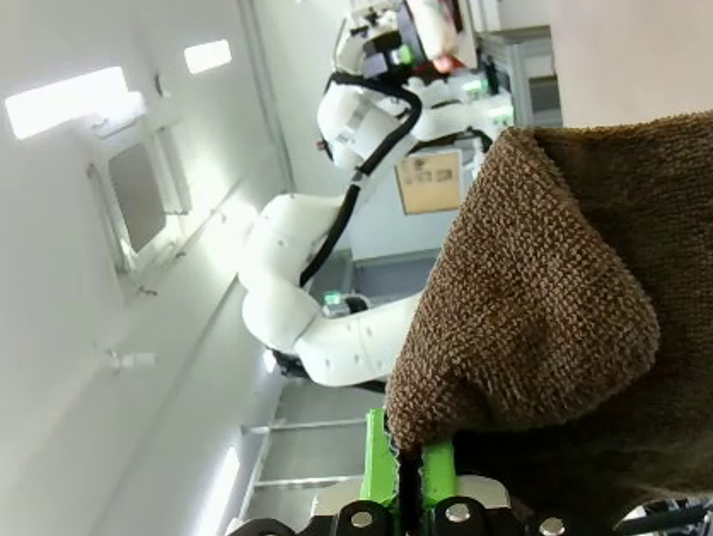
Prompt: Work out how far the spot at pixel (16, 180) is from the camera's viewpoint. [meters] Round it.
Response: Around 2.1 m

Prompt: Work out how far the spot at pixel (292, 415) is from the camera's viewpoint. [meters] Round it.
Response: Around 4.5 m

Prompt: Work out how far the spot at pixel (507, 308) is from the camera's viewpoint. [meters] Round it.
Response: Around 0.1 m

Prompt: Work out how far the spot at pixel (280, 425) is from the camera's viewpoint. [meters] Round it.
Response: Around 4.1 m

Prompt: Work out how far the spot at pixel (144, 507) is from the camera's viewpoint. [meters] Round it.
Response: Around 2.6 m

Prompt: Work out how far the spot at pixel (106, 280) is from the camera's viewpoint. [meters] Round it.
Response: Around 2.7 m

